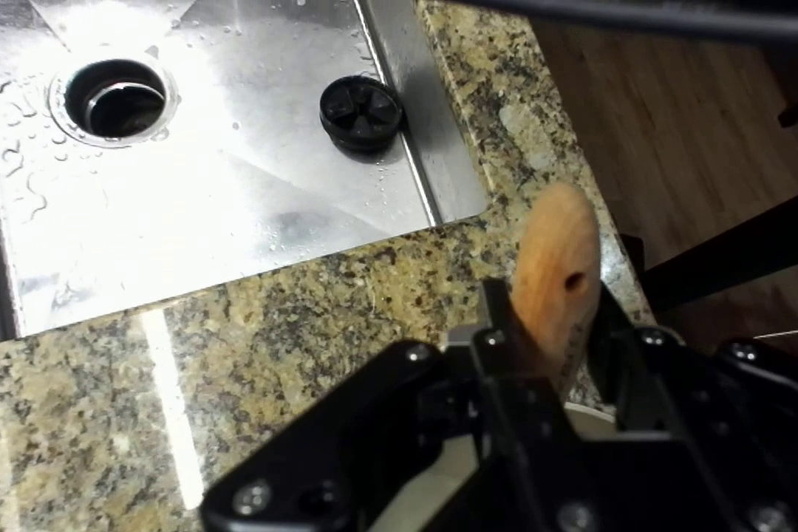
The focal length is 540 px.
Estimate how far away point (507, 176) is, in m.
0.42
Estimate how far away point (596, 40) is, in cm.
159.2
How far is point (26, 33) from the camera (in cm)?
53.7
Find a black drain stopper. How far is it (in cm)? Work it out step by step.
Location: (361, 109)
Opposite edges: (320, 113), (403, 113)
Size in the image = 403 - 320 = 83 px
Actual size ≈ 8.5 cm
Depth = focal length × actual size / size in the image = 540 × 8.5 / 83 = 55.3 cm
